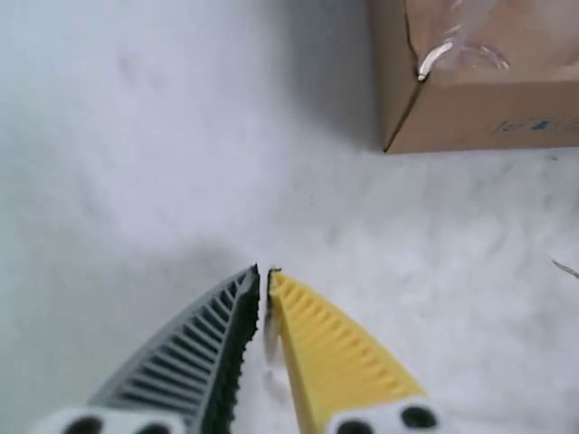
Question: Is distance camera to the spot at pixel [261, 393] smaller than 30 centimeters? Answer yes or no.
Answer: Yes

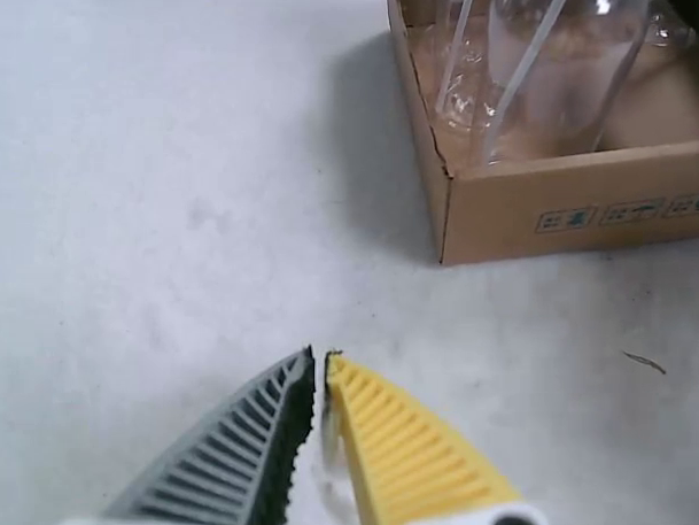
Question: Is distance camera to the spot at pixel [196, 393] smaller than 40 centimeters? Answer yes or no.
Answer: Yes

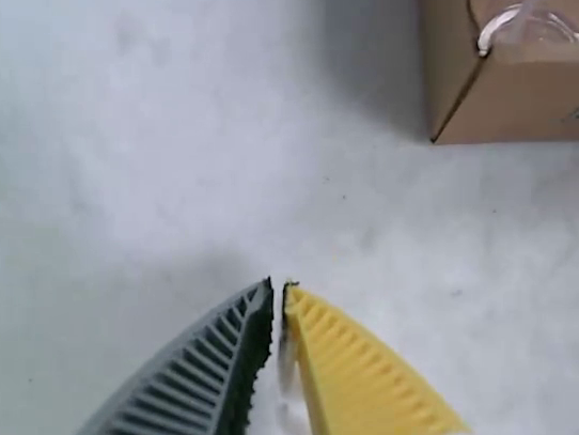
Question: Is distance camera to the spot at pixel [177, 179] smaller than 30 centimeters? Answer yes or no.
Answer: Yes

